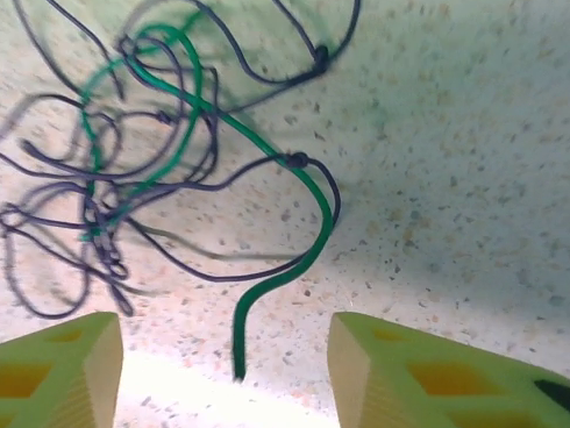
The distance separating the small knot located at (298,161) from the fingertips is 3.2in.
